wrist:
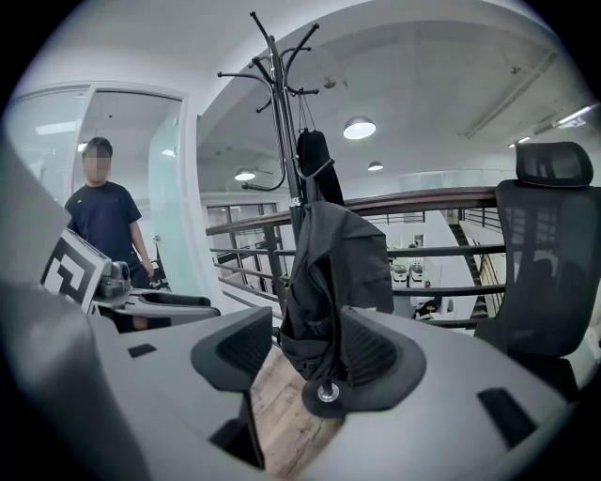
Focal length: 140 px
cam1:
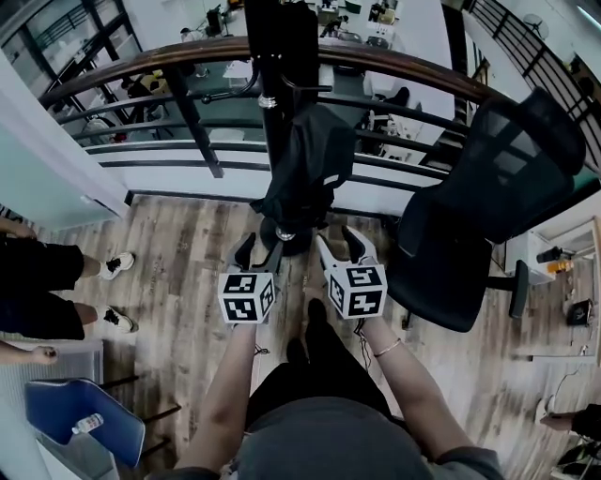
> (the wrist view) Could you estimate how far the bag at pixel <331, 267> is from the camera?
0.2m
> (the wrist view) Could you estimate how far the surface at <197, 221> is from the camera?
1.0m
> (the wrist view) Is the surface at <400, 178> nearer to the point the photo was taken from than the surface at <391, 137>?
no
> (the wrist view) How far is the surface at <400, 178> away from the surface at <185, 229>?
5.9m
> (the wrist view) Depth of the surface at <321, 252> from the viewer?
0.2m
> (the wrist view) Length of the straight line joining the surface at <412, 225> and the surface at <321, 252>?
5.6m
